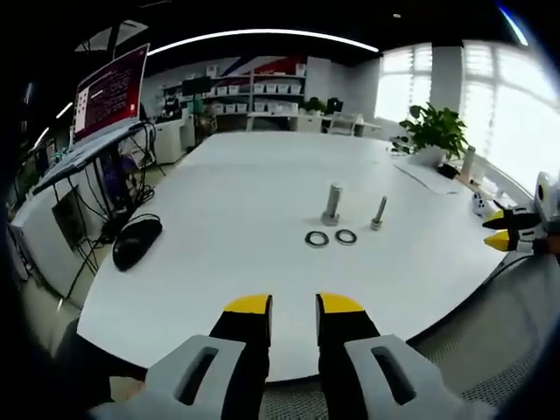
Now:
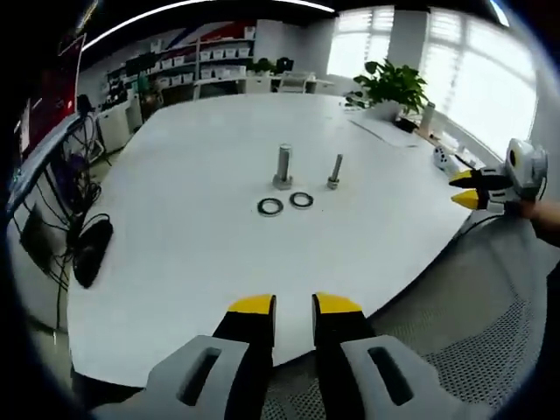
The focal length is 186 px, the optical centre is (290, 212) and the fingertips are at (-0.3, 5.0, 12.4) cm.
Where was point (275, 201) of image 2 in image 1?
[322, 234]
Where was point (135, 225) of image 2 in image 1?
[182, 230]
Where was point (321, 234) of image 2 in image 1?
[360, 269]
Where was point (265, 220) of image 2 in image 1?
[310, 251]
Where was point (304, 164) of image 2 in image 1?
[351, 204]
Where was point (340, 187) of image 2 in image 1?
[382, 229]
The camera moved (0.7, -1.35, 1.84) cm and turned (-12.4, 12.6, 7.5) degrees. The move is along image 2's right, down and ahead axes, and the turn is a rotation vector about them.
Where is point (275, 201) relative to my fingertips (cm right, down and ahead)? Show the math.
Same point in image 1: (322, 234)
Lens distortion: small
Corrected for the turn = (322, 234) rotated by (12.4, -12.6, -7.5) degrees = (281, 192)
Disparity in y = 192 - 201 = -9 px, too small to triangulate
Estimated depth: about 26.7 cm
Right of the camera = (x - centre x) * depth / focal length = (275 - 290) * 26.7 / 186 = -2.2 cm
Down from the camera = (y - centre y) * depth / focal length = (201 - 212) * 26.7 / 186 = -1.6 cm
Offset = (right, down, depth) - fingertips = (-2.2, -1.6, 26.7) - (-0.3, 5.0, 12.4) = (-1.9, -6.6, 14.3) cm
Between the fingers? no
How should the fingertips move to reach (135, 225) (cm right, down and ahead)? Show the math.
Same point in image 1: (182, 230)
Lens distortion: too large to triangulate
Estimated depth: about 20.5 cm
Right of the camera: about -23.3 cm
Down from the camera: about 1.8 cm
Offset = (right, down, depth) - fingertips = (-23.3, 1.8, 20.5) - (-0.3, 5.0, 12.4) = (-23.0, -3.2, 8.1) cm
Between the fingers? no
